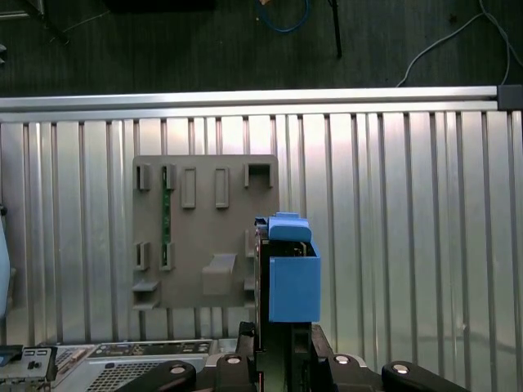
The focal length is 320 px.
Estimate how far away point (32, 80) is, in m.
1.257
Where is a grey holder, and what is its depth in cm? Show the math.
Position in the image: (197, 203)
Endpoints: (205, 156), (205, 306)
Apparent size = 306 - 156 = 150 px
Physical size ~ 21.2 cm
Distance from the camera = focal length * physical size / apparent size = 320 * 21.2 / 150 = 45.2 cm
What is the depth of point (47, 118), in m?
0.457
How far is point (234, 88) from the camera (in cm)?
127.8
